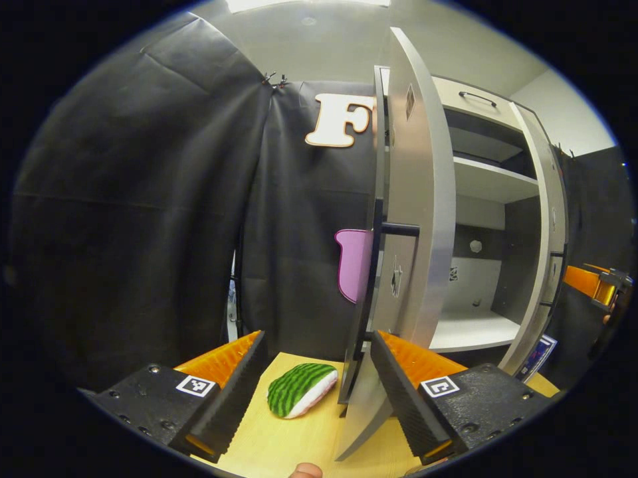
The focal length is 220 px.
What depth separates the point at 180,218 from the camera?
15.29 inches

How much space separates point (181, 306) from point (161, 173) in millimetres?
340

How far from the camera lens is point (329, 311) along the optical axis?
68.1 centimetres

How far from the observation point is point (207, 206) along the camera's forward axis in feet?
1.508

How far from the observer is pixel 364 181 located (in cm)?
65.1

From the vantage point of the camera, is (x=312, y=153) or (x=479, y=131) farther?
(x=312, y=153)

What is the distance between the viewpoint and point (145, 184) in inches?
11.55

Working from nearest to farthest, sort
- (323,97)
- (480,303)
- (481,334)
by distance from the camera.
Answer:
1. (481,334)
2. (480,303)
3. (323,97)

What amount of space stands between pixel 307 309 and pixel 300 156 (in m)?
0.604

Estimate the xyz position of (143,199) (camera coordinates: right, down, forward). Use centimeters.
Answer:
(-33.5, -8.8, 29.7)

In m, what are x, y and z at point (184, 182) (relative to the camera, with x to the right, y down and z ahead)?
(-0.294, -0.142, 0.384)

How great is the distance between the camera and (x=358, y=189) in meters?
0.655

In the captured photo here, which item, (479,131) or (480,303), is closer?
(479,131)

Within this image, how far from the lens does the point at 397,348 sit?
0.107m

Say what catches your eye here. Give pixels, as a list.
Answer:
- wooden table (281,445)

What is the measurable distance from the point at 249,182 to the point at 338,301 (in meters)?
0.513

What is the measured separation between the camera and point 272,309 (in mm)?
676

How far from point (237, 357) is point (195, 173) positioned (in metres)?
0.463
